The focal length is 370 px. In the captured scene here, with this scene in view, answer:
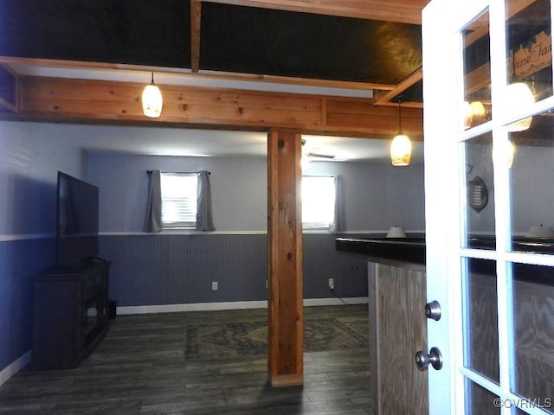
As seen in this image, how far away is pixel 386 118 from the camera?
3.29 meters

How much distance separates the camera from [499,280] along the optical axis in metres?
0.90

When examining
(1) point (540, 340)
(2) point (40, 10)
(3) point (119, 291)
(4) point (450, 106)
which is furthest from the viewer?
(3) point (119, 291)

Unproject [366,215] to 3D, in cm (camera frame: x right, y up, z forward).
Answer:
(151, -14, 634)

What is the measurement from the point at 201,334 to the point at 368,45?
11.8ft

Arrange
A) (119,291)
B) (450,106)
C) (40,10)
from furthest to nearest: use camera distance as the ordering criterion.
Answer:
(119,291)
(40,10)
(450,106)

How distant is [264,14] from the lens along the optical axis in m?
1.73

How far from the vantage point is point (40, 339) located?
336 centimetres

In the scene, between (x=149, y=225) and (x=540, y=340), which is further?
(x=149, y=225)

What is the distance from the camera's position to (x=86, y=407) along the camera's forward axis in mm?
2625

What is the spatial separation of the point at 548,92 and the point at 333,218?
5.28 m

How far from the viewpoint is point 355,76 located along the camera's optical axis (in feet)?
7.99

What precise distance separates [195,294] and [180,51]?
4214 mm

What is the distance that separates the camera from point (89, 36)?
1.89 m

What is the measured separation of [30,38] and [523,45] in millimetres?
2155

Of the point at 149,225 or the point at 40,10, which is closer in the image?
the point at 40,10

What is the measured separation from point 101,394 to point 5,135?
224 centimetres

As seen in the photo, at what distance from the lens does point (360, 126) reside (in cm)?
322

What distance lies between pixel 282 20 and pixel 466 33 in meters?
0.96

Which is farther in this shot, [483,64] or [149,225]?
[149,225]

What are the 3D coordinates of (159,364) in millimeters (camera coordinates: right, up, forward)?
(-1076, -1442, 3439)

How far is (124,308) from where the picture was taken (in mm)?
5402

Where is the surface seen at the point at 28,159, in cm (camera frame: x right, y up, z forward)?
(-234, 45, 354)
